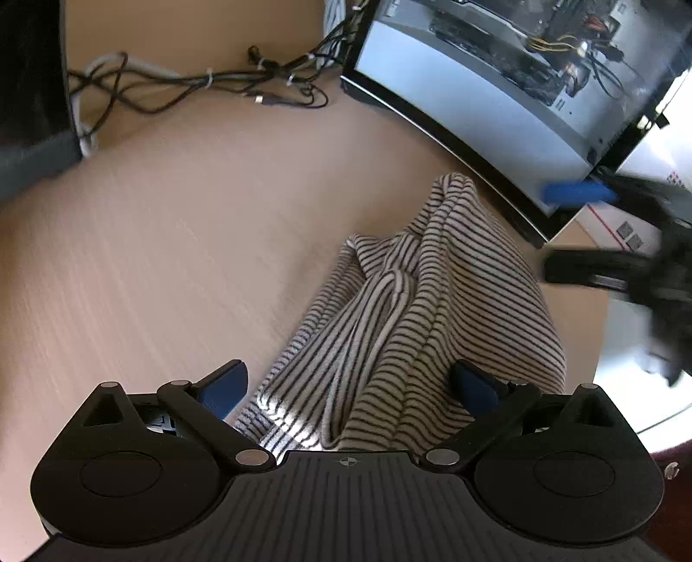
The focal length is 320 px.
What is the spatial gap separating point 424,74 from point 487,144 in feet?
0.377

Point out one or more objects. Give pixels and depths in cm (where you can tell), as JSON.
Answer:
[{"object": "dark monitor", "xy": [26, 100]}, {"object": "striped cream-and-black garment", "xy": [424, 311]}, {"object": "open computer case", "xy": [498, 87], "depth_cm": 27.8}, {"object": "wooden desk", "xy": [195, 225], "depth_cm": 21.8}]

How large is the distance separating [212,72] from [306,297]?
0.289 metres

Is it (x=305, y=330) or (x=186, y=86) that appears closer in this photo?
(x=305, y=330)

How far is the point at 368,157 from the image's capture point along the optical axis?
1.092 ft

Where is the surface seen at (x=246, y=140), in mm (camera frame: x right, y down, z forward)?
(-98, -136, 287)

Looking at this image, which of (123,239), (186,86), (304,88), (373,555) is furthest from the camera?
(304,88)

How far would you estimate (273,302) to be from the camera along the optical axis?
205mm

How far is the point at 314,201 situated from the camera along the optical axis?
268mm

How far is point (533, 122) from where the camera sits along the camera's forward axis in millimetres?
266

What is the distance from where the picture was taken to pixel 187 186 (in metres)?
0.234

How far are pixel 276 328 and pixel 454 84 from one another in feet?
1.064

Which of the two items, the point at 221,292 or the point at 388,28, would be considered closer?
the point at 221,292

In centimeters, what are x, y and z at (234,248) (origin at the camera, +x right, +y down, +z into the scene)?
(-7.9, -2.1, 21.9)

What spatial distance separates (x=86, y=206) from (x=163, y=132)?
0.113 meters

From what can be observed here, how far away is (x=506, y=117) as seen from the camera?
0.935 feet

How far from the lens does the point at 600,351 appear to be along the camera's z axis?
0.288 meters

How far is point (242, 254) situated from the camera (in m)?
0.217
